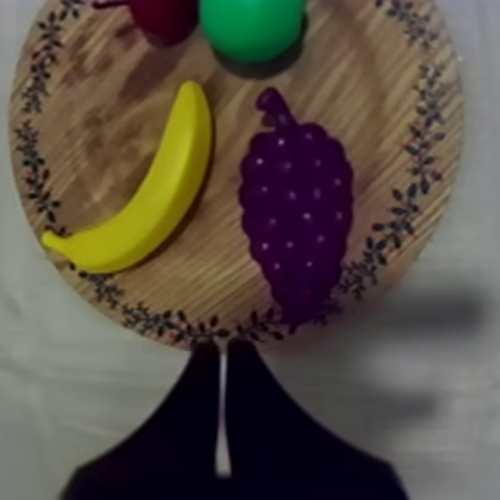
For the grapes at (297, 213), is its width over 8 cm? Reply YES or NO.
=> NO.
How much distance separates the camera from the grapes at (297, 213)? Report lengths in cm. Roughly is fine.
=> Looks like 28 cm.
